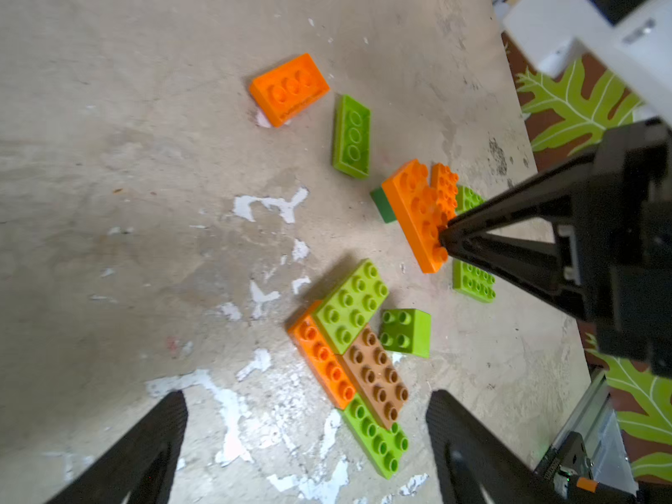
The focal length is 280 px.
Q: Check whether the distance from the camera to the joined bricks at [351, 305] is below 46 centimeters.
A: Yes
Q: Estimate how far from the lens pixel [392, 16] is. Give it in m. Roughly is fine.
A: 0.34 meters
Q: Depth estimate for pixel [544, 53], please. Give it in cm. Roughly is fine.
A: 11 centimeters
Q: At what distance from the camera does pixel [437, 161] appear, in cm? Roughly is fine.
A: 34 centimeters
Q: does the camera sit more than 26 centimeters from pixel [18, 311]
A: No
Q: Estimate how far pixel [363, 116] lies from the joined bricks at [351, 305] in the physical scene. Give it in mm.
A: 164 millimeters
